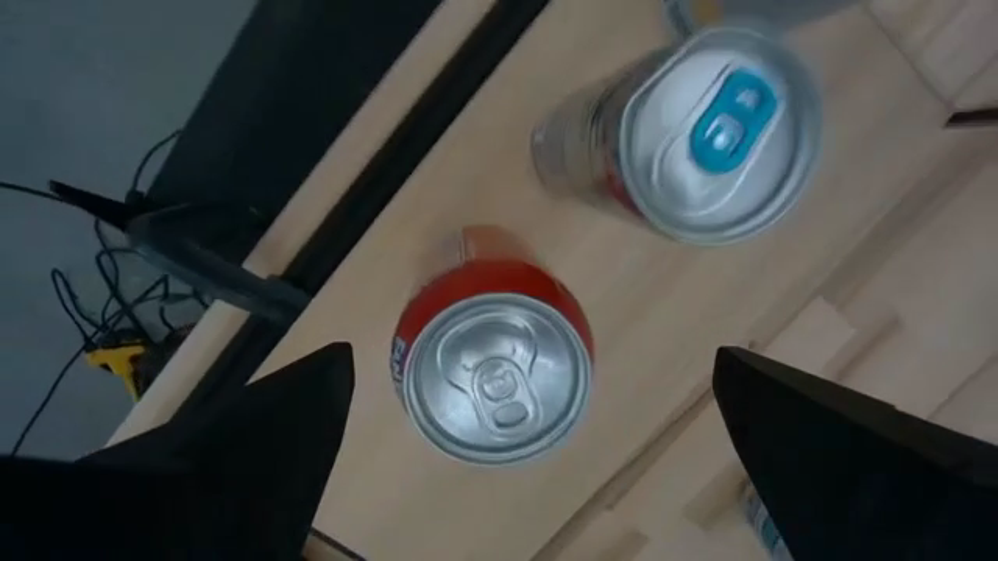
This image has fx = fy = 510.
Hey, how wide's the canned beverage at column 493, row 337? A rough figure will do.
roughly 6 centimeters

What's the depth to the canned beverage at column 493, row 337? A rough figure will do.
About 14 centimeters from the camera.

